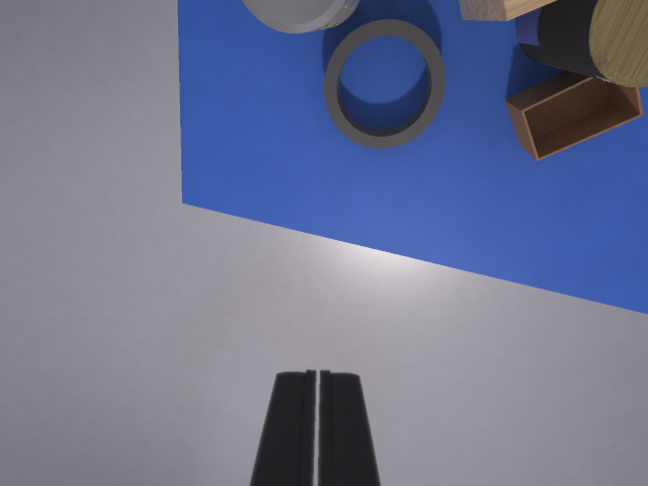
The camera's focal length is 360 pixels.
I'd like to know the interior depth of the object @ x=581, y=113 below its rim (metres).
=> approximately 0.04 m
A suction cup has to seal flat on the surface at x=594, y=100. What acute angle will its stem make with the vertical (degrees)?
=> approximately 0 deg
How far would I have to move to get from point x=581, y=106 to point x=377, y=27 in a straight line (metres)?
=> approximately 0.18 m
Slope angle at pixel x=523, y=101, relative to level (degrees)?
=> approximately 90 deg
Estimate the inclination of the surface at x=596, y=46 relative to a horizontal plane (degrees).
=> approximately 45 deg
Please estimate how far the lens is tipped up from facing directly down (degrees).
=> approximately 33 deg
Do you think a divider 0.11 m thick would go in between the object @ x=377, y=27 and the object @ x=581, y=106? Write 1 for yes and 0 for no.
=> 0
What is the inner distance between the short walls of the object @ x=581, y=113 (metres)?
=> approximately 0.07 m
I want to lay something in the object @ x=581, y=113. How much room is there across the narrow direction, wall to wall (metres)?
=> approximately 0.04 m
